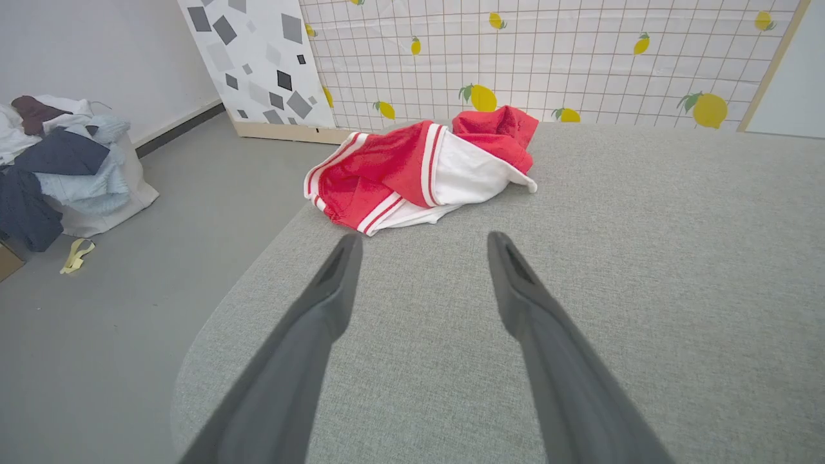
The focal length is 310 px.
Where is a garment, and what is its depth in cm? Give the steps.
Pixel: (396, 178)
Endpoints: (304, 195), (527, 153)
Apparent span = sqrt((527 - 304)**2 + (195 - 153)**2) = 227 px
Actual span ~ 24.8 cm
Distance from the camera = focal length * actual span / apparent span = 310 * 24.8 / 227 = 33.9 cm
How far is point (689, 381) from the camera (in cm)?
18.7
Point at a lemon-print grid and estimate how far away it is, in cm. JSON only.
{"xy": [554, 63], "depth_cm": 84.3}
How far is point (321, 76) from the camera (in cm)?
111.0
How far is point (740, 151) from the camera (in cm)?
35.2
